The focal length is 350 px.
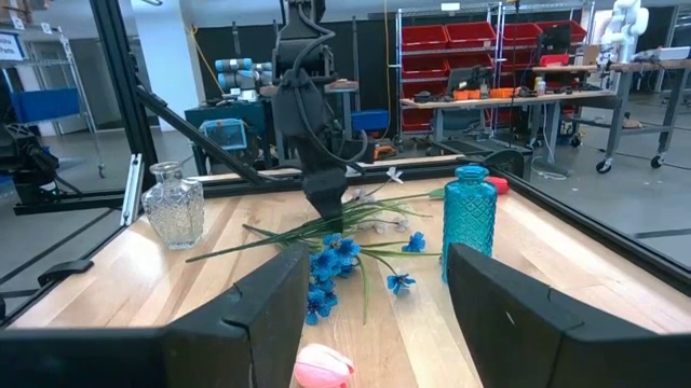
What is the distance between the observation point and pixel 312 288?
365 millimetres

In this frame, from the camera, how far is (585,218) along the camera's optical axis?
0.496 metres

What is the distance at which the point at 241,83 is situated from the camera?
251.7cm

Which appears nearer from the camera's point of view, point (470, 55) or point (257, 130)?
point (257, 130)

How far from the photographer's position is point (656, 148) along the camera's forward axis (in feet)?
11.328

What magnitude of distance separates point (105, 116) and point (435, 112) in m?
3.926

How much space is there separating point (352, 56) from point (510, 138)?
2123 mm

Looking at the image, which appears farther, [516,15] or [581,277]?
[516,15]

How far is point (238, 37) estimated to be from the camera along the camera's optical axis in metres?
4.257

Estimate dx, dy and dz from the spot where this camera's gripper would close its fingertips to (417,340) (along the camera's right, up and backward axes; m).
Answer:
(0.054, -0.115, -0.213)

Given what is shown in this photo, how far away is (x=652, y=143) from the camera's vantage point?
3590 millimetres

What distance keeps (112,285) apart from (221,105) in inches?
86.62

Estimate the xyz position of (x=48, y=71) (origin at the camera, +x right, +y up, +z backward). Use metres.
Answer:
(-3.305, 1.374, -3.812)

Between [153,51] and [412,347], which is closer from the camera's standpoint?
[412,347]

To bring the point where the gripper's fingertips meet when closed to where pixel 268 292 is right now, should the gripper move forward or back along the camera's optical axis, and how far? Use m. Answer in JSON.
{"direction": "back", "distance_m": 0.039}

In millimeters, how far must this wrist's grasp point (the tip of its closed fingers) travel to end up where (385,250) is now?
350

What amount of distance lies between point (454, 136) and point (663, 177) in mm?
1790

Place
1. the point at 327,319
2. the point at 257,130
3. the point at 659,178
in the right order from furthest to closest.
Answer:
the point at 659,178 > the point at 257,130 > the point at 327,319

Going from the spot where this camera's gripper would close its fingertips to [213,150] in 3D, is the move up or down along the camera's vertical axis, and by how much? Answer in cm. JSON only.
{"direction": "up", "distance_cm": 11.1}

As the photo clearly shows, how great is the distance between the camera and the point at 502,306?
7.5 centimetres

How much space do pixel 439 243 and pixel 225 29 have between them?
15.177 feet

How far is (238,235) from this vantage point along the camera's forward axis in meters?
0.557

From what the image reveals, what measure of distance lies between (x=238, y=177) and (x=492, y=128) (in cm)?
331.8

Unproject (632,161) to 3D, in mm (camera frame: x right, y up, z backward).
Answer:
(2820, 345, -3418)

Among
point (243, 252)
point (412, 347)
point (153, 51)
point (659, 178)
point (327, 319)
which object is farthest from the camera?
point (153, 51)

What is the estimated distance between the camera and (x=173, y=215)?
0.490 m

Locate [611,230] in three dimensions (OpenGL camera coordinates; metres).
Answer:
(0.352, -0.046, -0.460)
